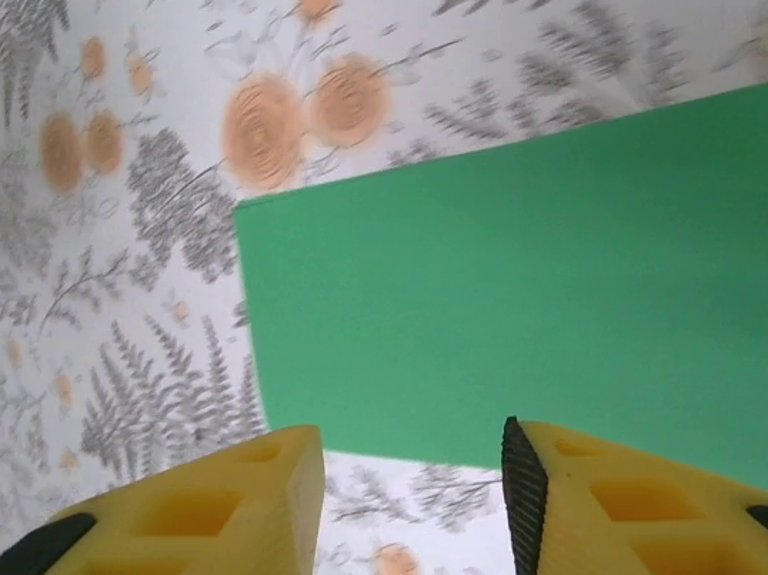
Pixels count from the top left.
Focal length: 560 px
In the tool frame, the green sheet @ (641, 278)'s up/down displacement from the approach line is 0.002 meters up.
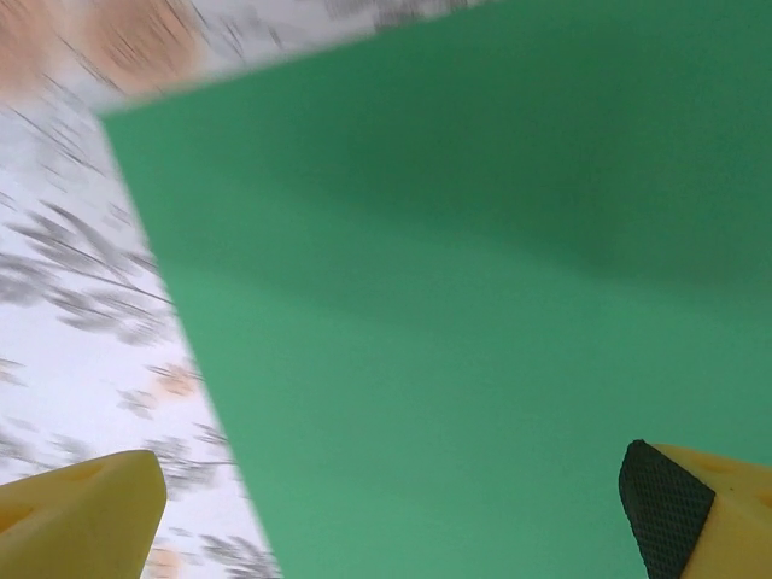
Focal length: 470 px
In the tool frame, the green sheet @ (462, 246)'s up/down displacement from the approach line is 0.026 meters up.
